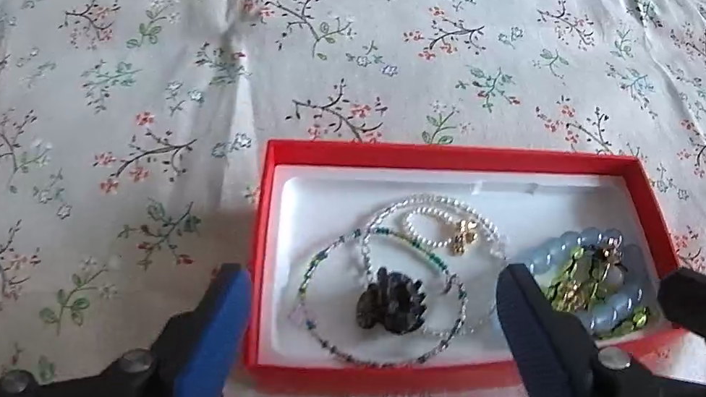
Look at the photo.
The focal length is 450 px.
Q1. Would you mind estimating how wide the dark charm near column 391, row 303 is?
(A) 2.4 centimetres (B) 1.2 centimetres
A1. (A)

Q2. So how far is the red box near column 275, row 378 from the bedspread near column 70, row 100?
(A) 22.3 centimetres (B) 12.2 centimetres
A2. (A)

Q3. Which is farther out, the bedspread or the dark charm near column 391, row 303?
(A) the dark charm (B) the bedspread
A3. (B)

